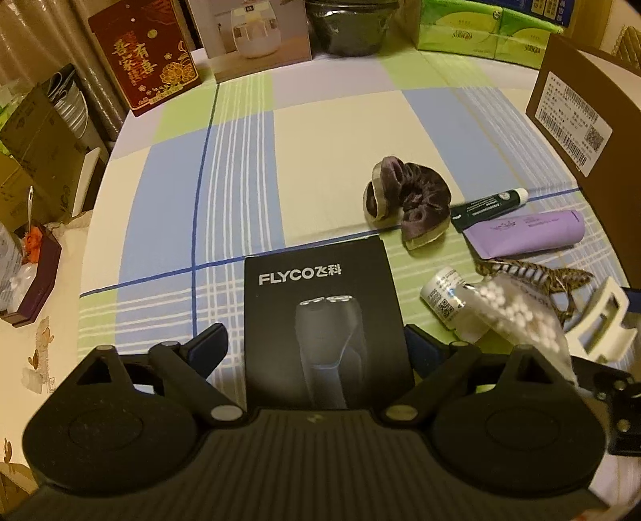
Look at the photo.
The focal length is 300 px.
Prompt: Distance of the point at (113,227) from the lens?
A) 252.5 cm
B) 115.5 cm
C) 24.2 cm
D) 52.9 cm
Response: C

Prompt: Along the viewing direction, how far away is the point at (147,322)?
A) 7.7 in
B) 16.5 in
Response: A

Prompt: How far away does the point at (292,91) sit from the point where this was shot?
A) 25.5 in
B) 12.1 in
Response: B

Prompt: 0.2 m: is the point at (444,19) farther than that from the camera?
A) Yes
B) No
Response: A

